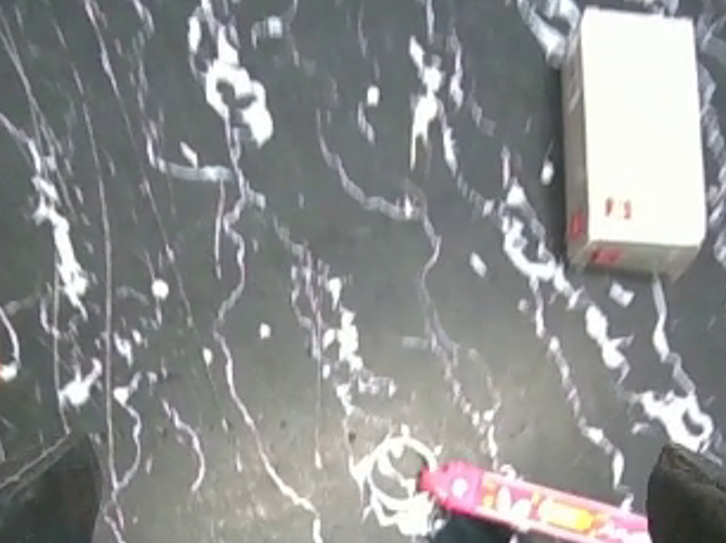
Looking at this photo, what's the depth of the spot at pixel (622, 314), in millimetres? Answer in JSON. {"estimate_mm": 429}
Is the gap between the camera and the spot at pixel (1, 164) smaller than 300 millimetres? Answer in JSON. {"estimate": false}
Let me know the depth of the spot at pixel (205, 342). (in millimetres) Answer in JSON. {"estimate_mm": 402}
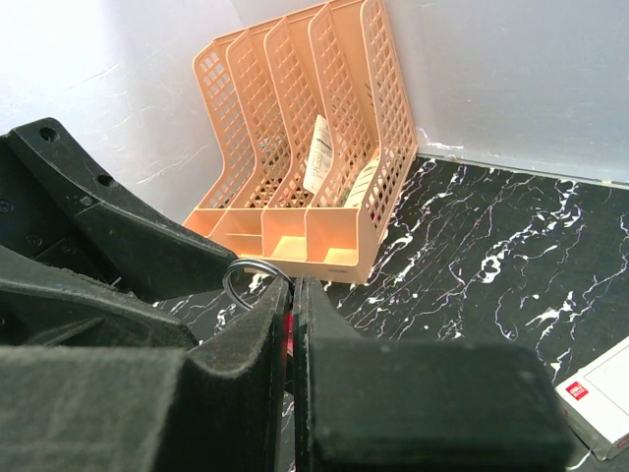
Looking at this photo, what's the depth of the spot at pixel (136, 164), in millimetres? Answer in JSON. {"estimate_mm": 728}
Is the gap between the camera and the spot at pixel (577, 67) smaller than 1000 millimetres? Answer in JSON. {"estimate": true}
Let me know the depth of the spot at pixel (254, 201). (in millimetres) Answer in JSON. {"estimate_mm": 692}
